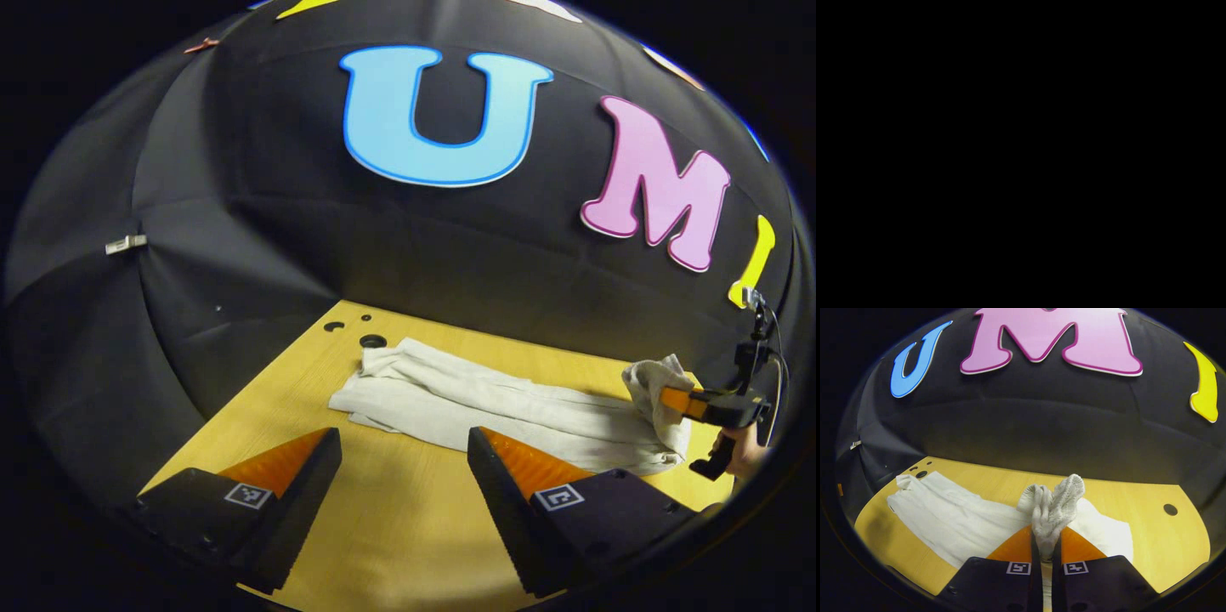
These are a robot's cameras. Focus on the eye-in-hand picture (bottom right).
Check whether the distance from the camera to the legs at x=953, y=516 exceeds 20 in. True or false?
false
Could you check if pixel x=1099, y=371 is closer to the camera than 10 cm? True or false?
false
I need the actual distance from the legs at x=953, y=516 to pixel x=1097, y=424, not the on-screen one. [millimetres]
Roughly 409 mm in a straight line.
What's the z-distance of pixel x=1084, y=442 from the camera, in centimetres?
Roughly 31.6 cm from the viewpoint.
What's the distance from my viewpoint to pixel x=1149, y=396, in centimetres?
Close to 18.1 cm.
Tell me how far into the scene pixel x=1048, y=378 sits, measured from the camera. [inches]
Roughly 9.4 in from the viewpoint.
